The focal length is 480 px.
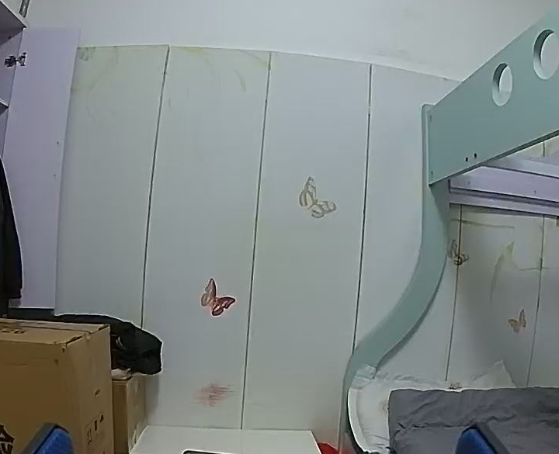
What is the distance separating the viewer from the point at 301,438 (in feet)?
5.304

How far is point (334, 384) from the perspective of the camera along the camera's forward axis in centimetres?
172.5

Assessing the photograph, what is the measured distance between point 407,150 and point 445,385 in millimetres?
929

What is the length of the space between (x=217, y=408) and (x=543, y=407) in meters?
1.186

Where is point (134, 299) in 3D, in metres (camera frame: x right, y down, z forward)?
(-0.531, 0.260, 1.694)

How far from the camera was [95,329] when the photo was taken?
46.71 inches

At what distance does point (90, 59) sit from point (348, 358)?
5.101ft

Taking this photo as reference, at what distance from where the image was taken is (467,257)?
1.795 metres

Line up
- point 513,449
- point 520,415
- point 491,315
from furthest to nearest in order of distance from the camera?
point 491,315
point 520,415
point 513,449

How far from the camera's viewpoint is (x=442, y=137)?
5.385ft

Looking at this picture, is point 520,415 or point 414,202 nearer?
point 520,415

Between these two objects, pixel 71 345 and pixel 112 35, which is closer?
pixel 71 345

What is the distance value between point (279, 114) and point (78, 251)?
2.997 feet

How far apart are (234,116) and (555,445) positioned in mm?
1571

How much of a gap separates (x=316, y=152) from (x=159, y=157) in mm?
582

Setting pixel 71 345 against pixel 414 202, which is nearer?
pixel 71 345

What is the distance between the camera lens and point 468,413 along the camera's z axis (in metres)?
1.398

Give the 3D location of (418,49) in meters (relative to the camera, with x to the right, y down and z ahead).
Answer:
(0.586, -0.764, 1.886)

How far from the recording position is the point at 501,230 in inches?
71.36

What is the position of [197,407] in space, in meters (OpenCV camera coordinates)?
(-0.304, 0.667, 1.679)

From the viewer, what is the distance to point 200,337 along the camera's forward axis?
1.704m

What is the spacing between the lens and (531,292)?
1.798 meters

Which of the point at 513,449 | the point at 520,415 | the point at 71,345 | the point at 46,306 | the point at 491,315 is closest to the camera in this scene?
the point at 71,345
